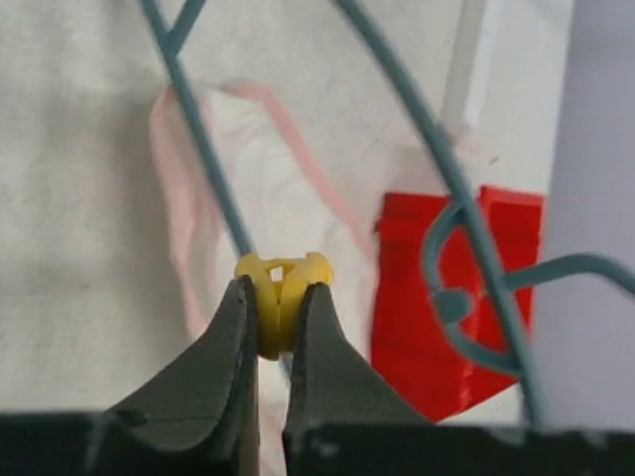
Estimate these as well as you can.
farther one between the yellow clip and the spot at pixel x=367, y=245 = the spot at pixel x=367, y=245
